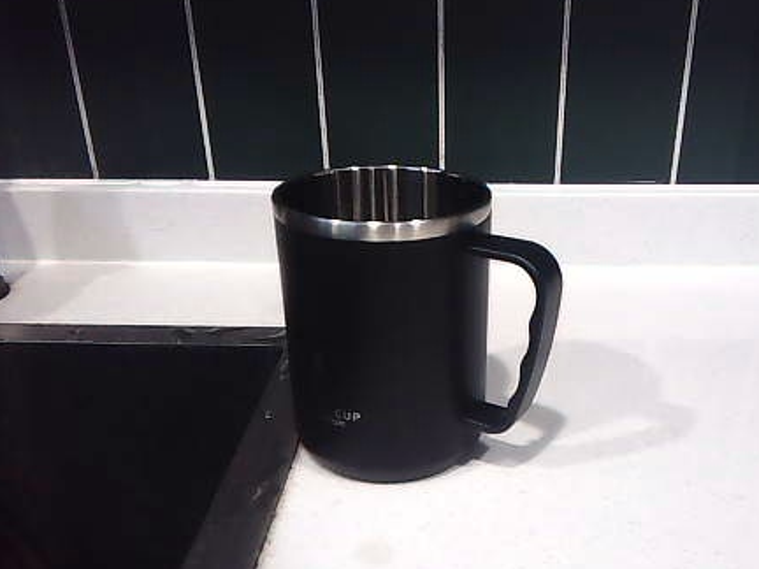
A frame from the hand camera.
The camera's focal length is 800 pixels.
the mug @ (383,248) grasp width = 10 cm.
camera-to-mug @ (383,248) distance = 27 cm.
